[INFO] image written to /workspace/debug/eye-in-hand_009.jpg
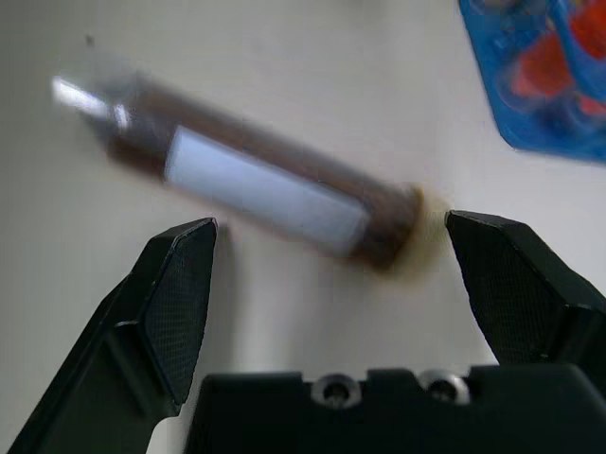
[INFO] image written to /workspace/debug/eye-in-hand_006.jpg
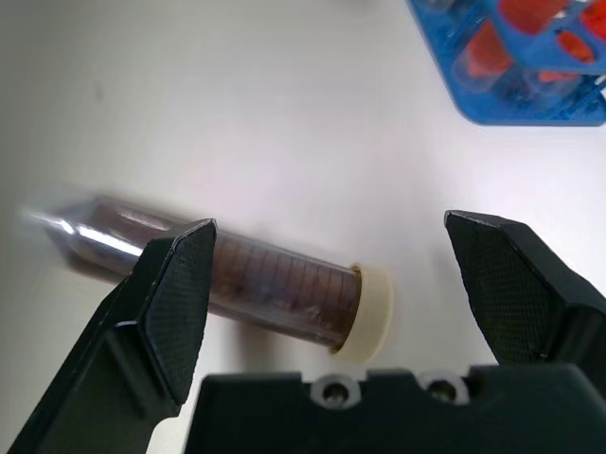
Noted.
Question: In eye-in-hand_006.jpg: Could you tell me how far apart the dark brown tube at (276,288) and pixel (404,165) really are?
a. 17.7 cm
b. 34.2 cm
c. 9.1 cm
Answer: c

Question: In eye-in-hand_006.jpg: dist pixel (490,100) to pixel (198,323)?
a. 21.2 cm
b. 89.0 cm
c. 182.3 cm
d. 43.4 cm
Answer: a

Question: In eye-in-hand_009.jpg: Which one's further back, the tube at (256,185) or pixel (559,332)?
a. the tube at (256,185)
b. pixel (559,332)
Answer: a

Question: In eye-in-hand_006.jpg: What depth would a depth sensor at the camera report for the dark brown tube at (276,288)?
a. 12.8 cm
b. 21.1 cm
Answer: a

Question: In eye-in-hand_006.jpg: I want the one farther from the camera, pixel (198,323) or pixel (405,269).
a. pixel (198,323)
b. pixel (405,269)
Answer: b

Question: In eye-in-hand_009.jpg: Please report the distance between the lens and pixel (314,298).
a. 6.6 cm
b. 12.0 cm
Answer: b

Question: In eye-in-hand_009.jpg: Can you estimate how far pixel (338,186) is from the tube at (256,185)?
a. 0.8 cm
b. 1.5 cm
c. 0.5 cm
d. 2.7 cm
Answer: d

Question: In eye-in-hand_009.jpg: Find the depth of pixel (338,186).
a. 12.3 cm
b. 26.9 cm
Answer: a

